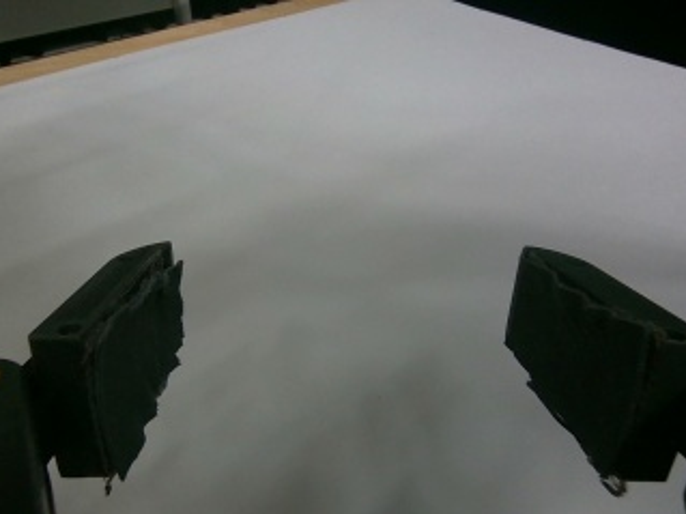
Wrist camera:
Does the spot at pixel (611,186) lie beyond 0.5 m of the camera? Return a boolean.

false

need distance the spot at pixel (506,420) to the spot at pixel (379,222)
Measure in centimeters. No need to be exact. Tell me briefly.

Going straight from the spot at pixel (506,420) to the spot at pixel (379,222) covers 13 cm.

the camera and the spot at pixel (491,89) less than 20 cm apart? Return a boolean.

false

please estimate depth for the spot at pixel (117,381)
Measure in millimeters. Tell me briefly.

The camera is separated from the spot at pixel (117,381) by 68 mm.

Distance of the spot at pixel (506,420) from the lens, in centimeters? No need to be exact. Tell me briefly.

The distance from the camera to the spot at pixel (506,420) is 19 cm.

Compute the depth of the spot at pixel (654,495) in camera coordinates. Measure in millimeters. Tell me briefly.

The spot at pixel (654,495) has a depth from the camera of 176 mm.

